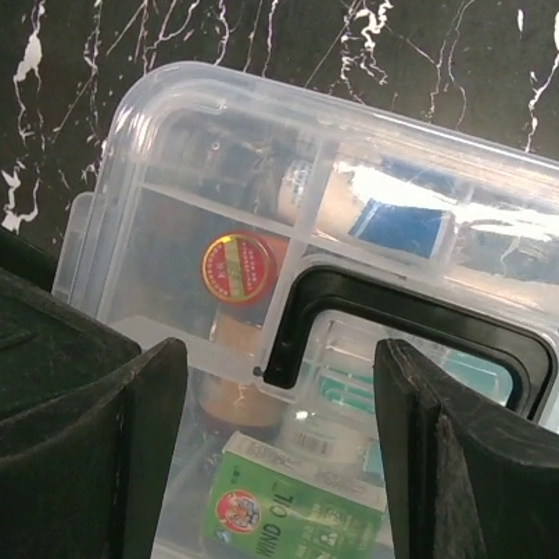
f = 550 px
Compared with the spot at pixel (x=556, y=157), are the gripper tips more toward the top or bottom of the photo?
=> The gripper tips are closer to the bottom edge than the spot at pixel (x=556, y=157).
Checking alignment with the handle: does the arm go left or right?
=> I'm going with right.
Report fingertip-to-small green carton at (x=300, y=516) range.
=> I estimate 6 centimetres.
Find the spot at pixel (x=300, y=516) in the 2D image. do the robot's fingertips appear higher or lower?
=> The robot's fingertips are higher in the 2D image.
